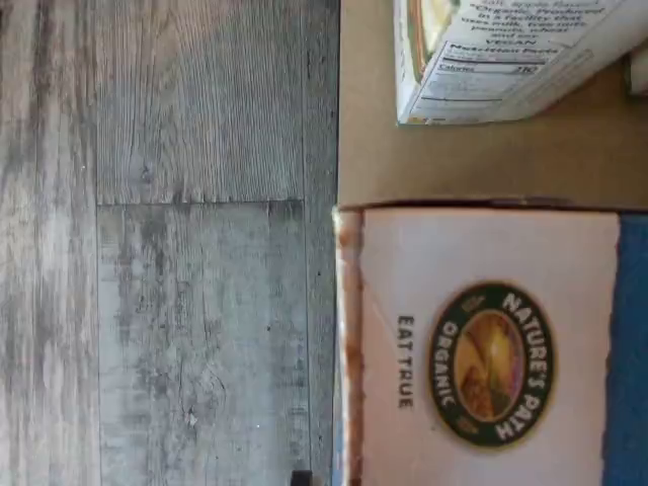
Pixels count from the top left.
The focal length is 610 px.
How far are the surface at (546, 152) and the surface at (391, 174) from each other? Roughly 7.6 centimeters.
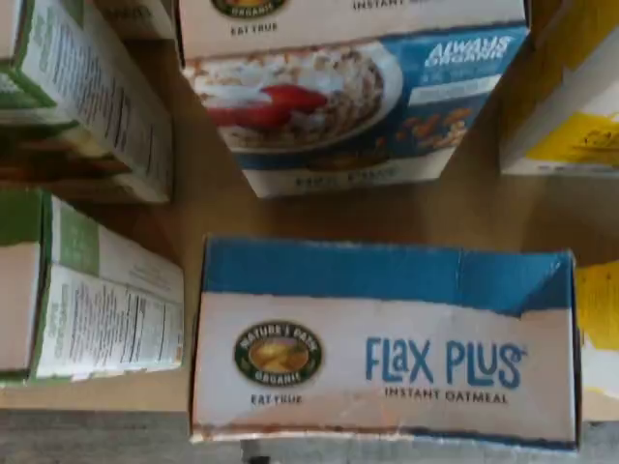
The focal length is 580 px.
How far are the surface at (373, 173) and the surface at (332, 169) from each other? Roughly 3.3 centimeters.
